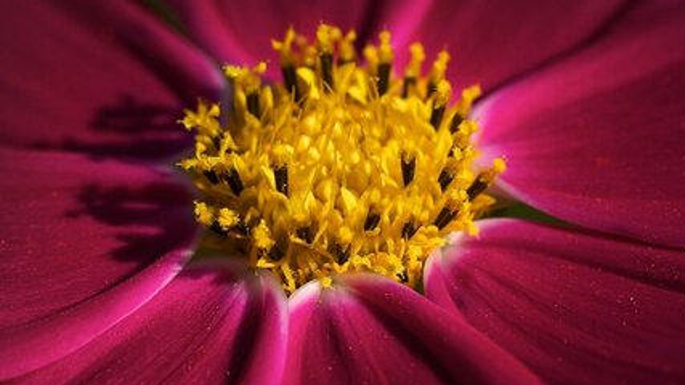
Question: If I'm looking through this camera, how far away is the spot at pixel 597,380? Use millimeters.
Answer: about 99 millimeters

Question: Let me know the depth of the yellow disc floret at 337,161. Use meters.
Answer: about 0.109 meters

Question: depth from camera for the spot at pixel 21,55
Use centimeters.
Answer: about 11.7 centimeters

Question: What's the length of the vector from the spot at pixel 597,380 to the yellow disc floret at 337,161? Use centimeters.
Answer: about 2.0 centimeters

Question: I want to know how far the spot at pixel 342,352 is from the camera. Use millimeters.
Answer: about 103 millimeters

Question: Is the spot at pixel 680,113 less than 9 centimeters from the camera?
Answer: no

